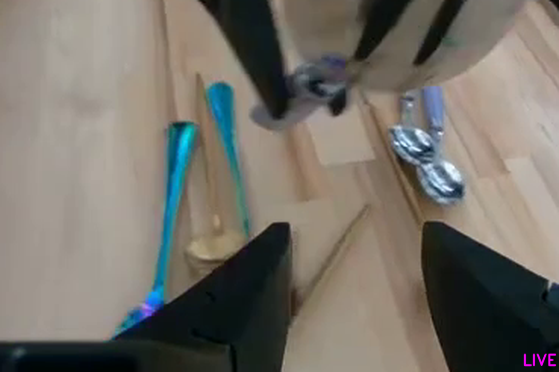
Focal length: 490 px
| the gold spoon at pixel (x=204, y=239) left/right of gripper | Left |
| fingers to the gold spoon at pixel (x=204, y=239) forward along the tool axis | 16.0 cm |
